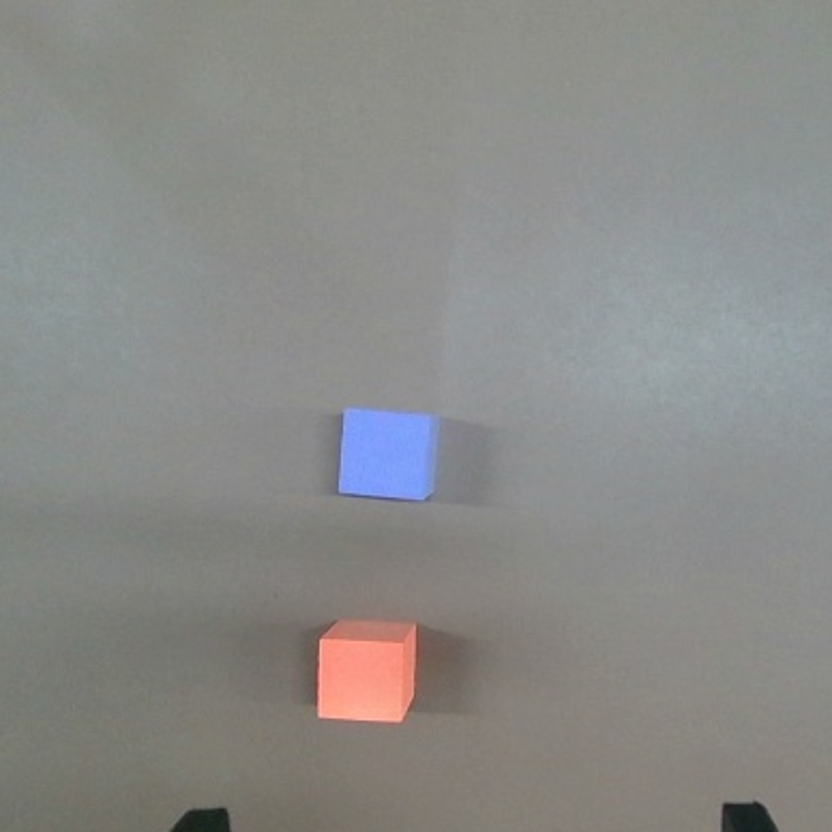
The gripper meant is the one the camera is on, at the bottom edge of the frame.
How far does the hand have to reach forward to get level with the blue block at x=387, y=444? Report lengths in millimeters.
423 mm
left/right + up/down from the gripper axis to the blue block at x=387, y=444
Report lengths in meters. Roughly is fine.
left: 0.09 m, up: 0.06 m
